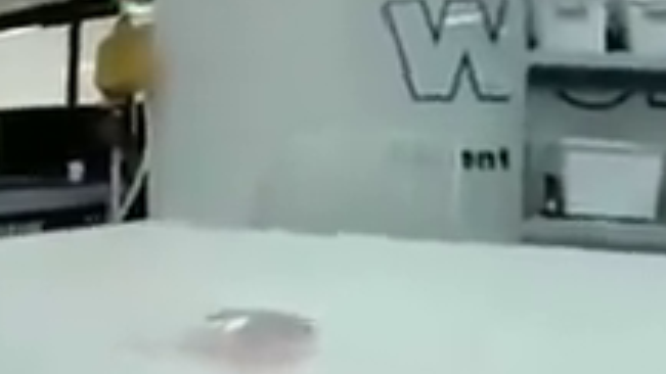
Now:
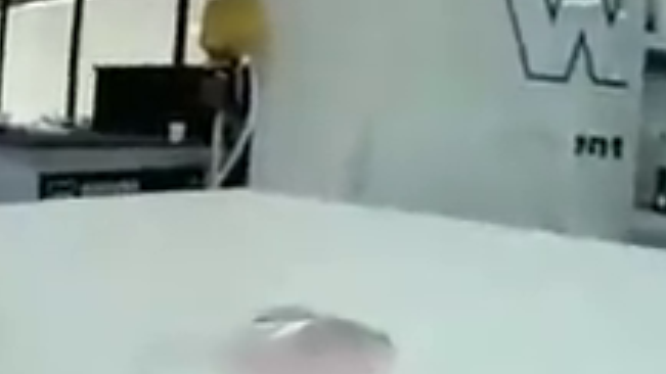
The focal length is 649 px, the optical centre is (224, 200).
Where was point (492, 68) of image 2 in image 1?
[379, 92]
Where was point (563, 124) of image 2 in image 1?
[449, 141]
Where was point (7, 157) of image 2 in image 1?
out of view
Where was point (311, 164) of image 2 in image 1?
[208, 194]
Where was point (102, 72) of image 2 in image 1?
out of view
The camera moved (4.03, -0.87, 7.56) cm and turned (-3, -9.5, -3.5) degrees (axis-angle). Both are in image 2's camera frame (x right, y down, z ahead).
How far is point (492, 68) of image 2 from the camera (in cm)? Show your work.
Same point in image 1: (379, 92)
Lens distortion: too large to triangulate
Depth ≈ 252.0 cm
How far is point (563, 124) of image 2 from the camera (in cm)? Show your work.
Same point in image 1: (449, 141)
Lens distortion: too large to triangulate
Depth ≈ 237.6 cm
